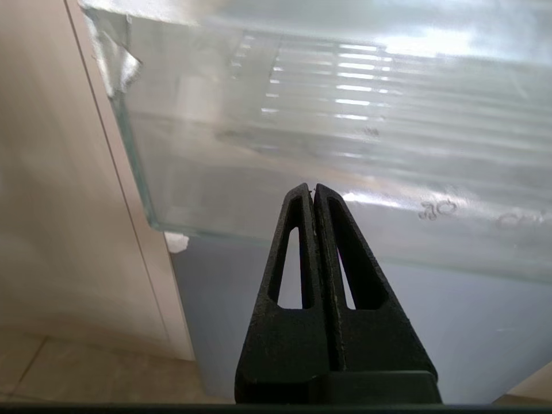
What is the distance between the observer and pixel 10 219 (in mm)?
646

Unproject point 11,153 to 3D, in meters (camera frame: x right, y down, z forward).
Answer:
(-0.379, -0.077, 0.533)

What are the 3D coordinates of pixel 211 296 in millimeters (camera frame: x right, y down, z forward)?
(-99, 137, 571)

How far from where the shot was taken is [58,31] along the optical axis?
0.398 meters

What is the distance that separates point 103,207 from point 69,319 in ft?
1.520

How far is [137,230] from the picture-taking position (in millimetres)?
613

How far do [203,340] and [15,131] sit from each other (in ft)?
1.472

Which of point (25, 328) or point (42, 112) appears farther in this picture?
point (25, 328)

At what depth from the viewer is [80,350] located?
3.119 feet

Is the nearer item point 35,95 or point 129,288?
point 35,95

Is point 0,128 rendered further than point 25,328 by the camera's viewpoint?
No

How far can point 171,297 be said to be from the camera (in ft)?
2.438

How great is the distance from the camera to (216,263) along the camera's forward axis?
1.678ft

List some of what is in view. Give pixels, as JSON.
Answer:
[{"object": "fridge drawer", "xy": [371, 115]}]

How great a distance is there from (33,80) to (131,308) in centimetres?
52.0

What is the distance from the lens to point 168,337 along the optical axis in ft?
2.885

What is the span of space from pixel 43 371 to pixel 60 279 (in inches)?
12.74

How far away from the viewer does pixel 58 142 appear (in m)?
0.506
